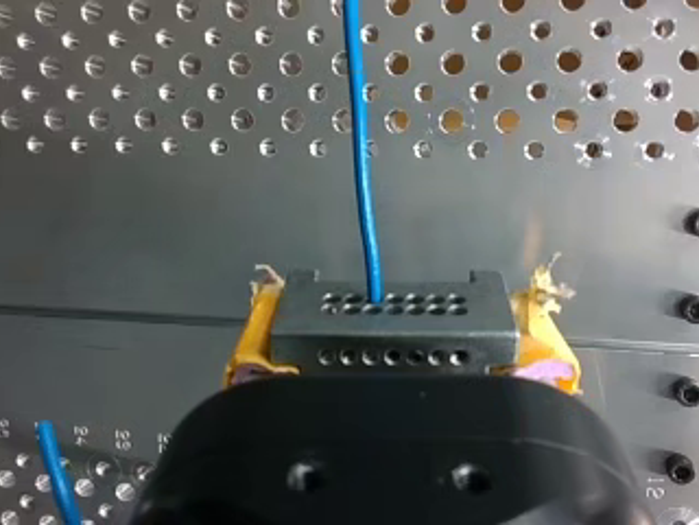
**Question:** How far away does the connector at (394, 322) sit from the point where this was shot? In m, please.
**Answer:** roughly 0.111 m

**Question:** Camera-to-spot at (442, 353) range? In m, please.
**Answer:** roughly 0.110 m

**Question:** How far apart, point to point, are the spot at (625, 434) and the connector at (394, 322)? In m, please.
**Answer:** roughly 0.168 m

